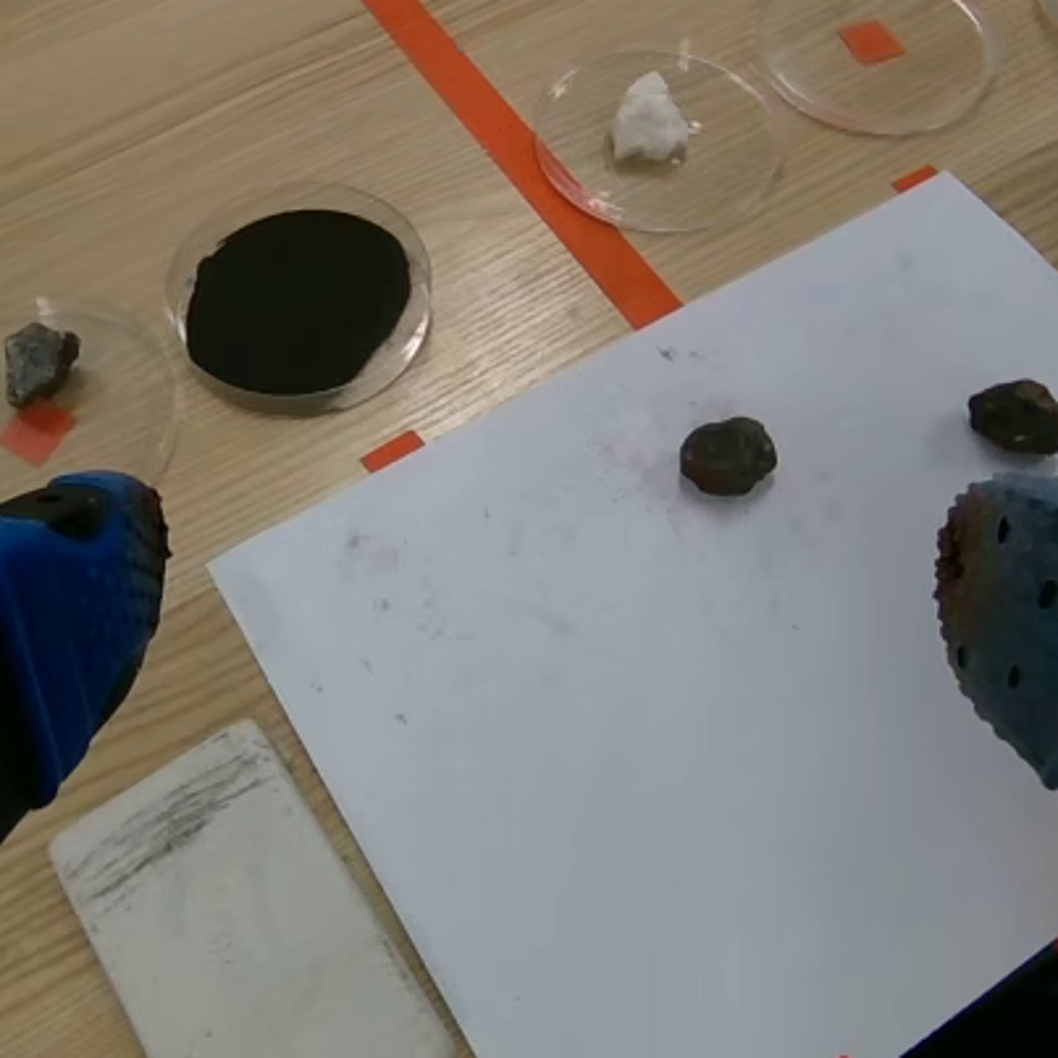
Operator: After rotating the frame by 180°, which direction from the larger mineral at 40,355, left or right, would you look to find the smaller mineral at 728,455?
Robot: left
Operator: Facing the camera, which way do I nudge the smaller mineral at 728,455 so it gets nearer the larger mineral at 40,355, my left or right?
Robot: right
